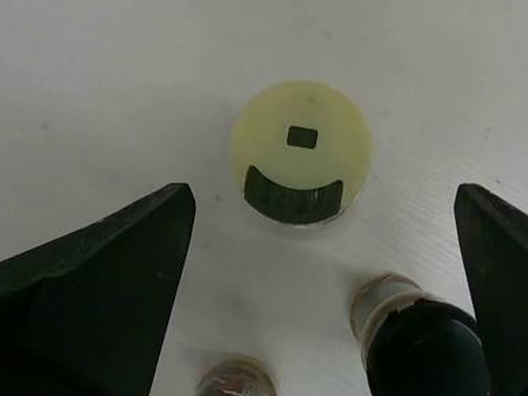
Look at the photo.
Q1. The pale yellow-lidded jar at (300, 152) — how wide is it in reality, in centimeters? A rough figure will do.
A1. It's about 4 cm across.

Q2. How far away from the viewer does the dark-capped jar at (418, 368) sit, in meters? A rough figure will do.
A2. The camera is 0.16 m from the dark-capped jar at (418, 368).

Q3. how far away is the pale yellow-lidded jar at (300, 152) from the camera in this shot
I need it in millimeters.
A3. It's 170 mm away.

